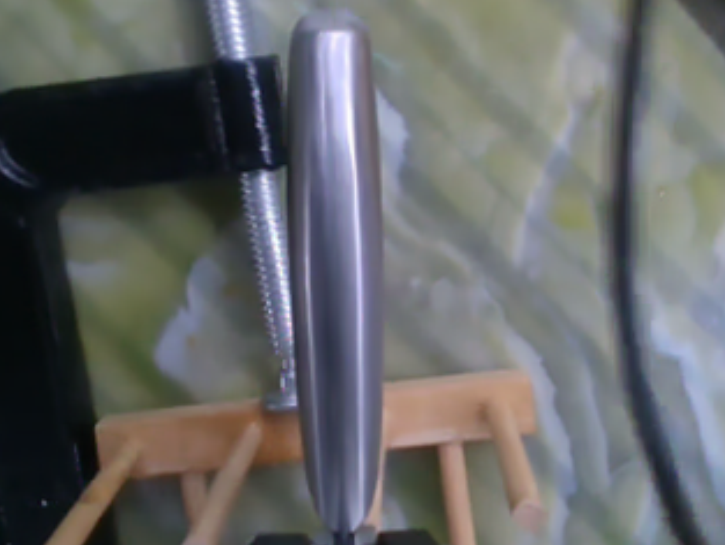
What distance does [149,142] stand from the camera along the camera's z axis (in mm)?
349

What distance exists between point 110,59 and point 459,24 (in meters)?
0.123

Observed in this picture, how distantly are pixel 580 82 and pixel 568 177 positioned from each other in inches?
1.29

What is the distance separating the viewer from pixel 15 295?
1.197 feet

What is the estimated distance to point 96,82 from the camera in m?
0.352

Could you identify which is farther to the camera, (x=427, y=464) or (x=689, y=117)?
(x=427, y=464)

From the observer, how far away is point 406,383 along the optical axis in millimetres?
373

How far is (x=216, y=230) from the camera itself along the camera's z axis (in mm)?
375

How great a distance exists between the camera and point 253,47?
35.5 centimetres

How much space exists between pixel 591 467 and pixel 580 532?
0.082ft

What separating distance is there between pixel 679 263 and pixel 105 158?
202mm

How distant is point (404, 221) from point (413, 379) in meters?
0.057

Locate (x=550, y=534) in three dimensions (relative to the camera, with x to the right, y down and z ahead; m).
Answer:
(0.069, 0.096, 0.386)

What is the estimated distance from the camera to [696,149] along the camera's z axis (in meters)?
0.362

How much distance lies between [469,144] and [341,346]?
0.224 m

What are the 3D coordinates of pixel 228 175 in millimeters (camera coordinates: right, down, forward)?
(-48, -35, 371)

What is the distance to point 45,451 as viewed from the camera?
373 millimetres

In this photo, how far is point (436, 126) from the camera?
0.365m

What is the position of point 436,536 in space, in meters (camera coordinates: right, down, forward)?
(0.027, 0.097, 0.387)
